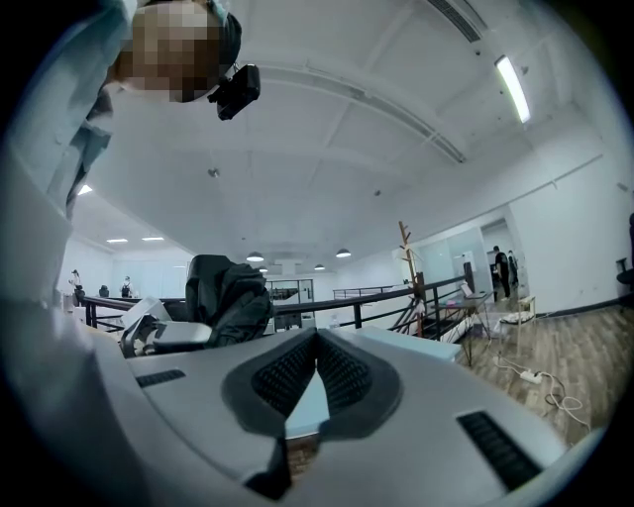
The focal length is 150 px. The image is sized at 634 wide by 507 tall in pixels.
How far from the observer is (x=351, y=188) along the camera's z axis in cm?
368.3

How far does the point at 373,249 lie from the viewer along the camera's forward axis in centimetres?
540.4

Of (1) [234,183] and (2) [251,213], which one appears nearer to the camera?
(1) [234,183]

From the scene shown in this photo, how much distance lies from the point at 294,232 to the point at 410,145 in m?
4.527

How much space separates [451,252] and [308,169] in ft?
16.812

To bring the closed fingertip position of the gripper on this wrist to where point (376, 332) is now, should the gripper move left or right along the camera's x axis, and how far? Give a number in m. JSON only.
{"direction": "right", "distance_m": 0.468}

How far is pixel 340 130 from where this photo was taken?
2093mm

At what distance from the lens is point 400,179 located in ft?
11.052

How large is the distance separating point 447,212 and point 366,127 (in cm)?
270.4

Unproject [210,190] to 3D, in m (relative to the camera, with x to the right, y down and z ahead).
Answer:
(-2.553, -1.496, 2.878)

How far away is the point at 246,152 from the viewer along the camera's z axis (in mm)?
2278

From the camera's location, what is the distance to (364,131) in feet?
6.904

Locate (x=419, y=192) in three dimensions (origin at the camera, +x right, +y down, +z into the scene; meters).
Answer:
(2.724, -1.692, 3.460)

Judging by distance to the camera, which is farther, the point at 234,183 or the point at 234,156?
the point at 234,183

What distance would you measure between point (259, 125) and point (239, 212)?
103.02 inches

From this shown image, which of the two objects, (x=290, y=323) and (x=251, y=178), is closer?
(x=251, y=178)

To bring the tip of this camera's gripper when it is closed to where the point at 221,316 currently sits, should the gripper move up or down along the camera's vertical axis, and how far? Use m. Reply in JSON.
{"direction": "down", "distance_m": 0.030}

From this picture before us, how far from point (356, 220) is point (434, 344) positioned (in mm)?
4946

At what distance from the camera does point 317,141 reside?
229.4 centimetres

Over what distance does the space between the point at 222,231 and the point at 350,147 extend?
4426 millimetres

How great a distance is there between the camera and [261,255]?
4.358 m

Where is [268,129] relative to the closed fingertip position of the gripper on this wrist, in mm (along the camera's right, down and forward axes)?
(-821, -2102, 1838)

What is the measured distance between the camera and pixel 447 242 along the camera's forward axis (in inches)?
165.08

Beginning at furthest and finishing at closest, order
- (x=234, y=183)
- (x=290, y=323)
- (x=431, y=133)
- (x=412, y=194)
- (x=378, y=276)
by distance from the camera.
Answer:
(x=290, y=323) > (x=378, y=276) > (x=412, y=194) > (x=234, y=183) > (x=431, y=133)

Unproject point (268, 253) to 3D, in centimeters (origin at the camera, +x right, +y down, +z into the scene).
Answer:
(-234.0, -6.6, 667.4)

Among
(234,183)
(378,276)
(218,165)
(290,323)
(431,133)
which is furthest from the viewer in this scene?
(290,323)

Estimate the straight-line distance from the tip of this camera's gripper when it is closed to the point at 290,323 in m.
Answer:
8.786
